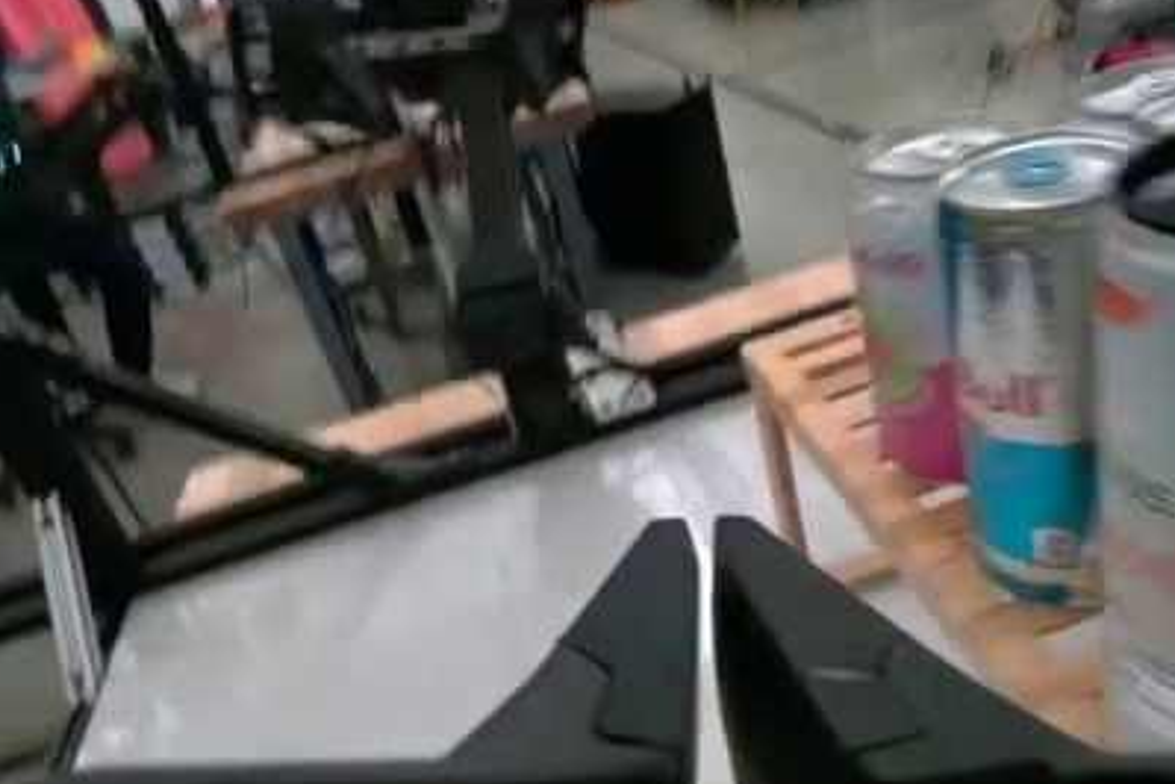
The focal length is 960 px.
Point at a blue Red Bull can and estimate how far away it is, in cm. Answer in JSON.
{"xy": [1026, 196], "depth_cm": 24.1}
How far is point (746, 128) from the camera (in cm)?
378.4
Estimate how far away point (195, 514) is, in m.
0.823
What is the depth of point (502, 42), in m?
0.494
